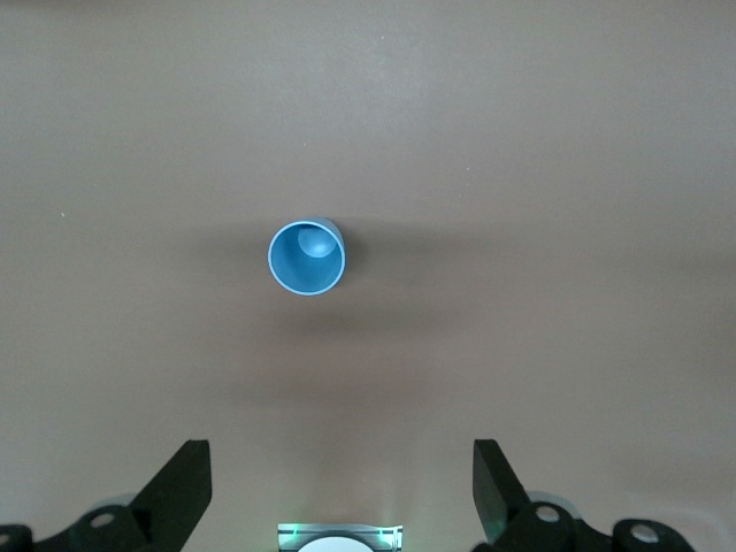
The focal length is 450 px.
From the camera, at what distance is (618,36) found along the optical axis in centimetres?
49.2

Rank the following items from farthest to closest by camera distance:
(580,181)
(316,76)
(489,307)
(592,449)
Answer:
(592,449) > (489,307) > (580,181) > (316,76)

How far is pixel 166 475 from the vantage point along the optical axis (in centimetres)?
12.6

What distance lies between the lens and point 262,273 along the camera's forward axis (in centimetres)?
57.0

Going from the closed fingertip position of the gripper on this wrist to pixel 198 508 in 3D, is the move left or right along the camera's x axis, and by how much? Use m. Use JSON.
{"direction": "left", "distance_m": 0.045}

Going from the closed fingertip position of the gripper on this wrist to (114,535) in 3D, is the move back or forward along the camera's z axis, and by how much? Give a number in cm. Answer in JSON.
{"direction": "back", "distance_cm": 6.6}

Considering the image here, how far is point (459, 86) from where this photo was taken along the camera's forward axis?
19.91 inches

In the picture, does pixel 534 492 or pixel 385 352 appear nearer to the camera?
pixel 385 352

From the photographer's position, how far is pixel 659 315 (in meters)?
0.597

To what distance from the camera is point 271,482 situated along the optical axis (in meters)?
0.669

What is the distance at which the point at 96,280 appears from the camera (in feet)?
1.862

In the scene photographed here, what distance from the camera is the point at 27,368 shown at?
604 millimetres

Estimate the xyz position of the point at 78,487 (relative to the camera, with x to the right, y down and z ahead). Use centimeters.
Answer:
(-44.1, 31.0, 66.5)

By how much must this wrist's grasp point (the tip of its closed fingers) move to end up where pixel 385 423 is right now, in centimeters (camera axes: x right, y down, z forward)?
(3.1, 14.3, 47.6)

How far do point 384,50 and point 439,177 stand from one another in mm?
155

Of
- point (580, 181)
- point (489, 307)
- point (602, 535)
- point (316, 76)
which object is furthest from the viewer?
point (489, 307)

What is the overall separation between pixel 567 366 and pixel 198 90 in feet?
1.928

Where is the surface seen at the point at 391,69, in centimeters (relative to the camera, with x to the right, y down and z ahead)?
(2.2, -23.8, 49.9)

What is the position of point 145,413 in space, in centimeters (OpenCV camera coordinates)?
(-32.1, 18.8, 62.8)

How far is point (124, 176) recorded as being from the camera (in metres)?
0.529

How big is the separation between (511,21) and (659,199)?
0.927 feet

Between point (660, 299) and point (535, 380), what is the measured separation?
0.644 feet

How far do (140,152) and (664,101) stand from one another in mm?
615

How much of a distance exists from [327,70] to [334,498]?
0.598 m

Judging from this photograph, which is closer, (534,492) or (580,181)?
(580,181)

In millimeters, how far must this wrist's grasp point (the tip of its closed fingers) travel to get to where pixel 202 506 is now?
50

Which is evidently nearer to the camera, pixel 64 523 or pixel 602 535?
pixel 602 535
